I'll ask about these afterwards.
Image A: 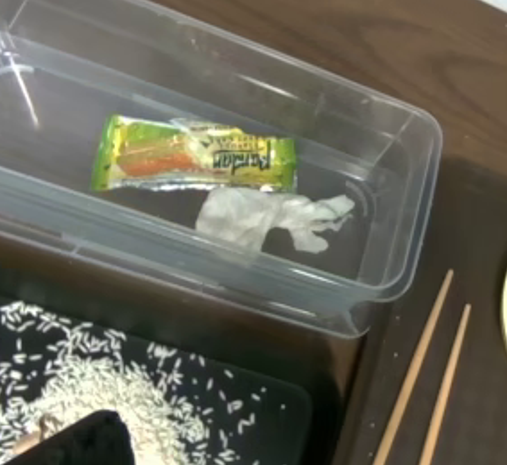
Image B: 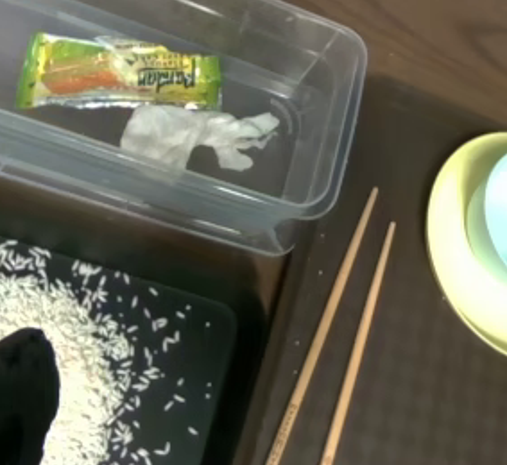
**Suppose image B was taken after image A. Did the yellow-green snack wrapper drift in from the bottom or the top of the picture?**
The bottom

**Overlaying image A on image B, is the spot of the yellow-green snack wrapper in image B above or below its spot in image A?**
Above

